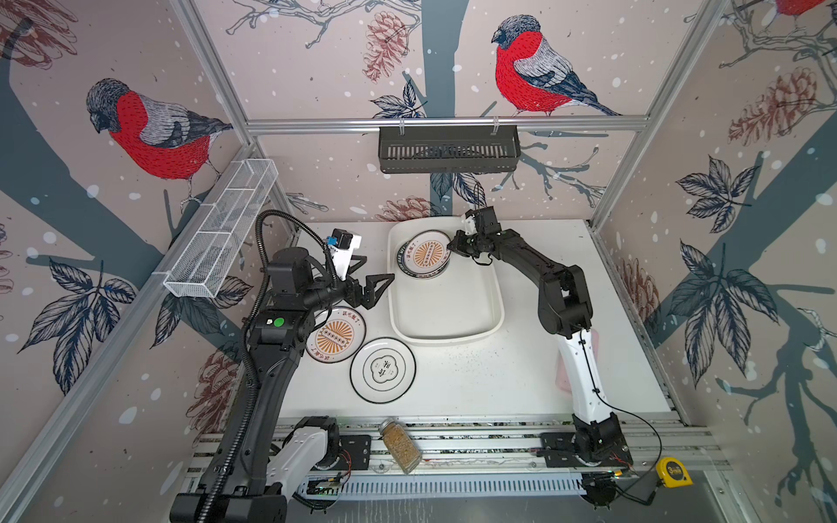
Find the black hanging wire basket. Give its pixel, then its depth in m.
(414, 151), 1.080 m
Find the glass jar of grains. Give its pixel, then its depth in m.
(400, 441), 0.723 m
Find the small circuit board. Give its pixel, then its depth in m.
(315, 487), 0.719 m
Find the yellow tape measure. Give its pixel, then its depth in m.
(671, 472), 0.697 m
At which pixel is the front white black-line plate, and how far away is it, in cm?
(383, 370), 87.1 cm
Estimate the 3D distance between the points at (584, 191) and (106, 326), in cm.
134.9
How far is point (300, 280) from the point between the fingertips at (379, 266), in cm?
19.5
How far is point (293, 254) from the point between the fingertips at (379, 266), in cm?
20.1
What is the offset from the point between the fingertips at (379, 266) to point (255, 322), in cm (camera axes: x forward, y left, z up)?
-20.0, 16.3, -7.8
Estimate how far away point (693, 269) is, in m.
0.793
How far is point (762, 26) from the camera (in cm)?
62.3
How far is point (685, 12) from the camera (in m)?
0.756
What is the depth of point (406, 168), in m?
0.931
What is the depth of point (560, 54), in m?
0.833
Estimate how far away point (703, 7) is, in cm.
73.8
